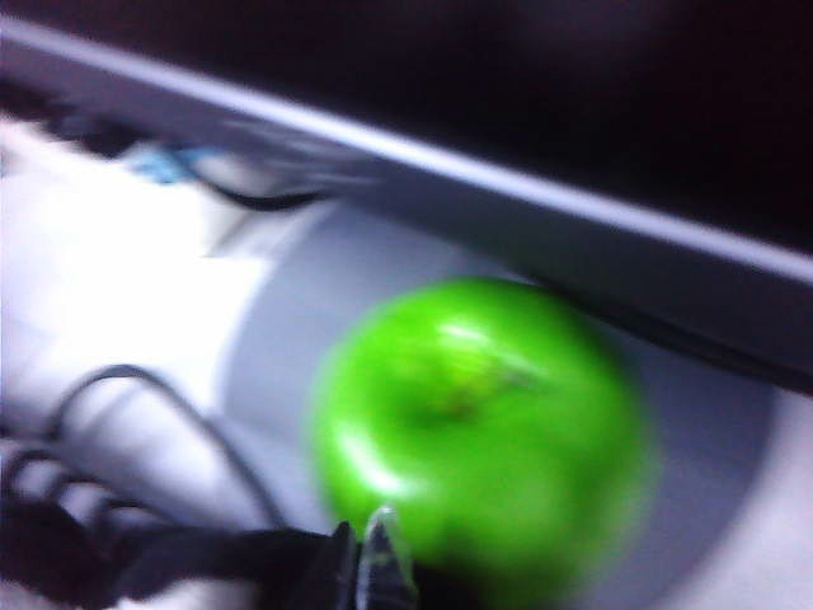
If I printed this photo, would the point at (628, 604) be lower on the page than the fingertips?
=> yes
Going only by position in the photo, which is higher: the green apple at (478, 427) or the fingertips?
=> the green apple at (478, 427)
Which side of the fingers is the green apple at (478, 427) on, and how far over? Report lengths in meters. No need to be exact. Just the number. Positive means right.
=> +0.02
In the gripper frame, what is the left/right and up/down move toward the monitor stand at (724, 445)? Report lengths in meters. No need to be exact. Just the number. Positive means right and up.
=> (+0.10, -0.05)
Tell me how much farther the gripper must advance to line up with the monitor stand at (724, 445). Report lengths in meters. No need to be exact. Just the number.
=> 0.07
